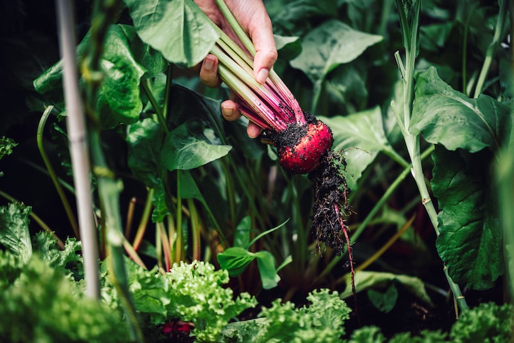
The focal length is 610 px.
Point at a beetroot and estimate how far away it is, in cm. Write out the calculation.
Pixel: (304, 147)
Edge pixels: (283, 166), (327, 126)
Size in the image = √((327 - 283)² + (166 - 126)²) = 59 px
Real size ≈ 5.6 cm
Distance from the camera = focal length × real size / size in the image = 610 × 5.6 / 59 = 57.9 cm
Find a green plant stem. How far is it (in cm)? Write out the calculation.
Pixel: (373, 213)
Edge pixels: (315, 282), (431, 145)
Size in the image = √((431 - 315)² + (282 - 145)²) = 180 px
Real size ≈ 19.3 cm
Distance from the camera = focal length × real size / size in the image = 610 × 19.3 / 180 = 65.4 cm
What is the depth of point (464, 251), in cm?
54.7
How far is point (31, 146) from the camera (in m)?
0.718
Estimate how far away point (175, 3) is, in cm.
52.9
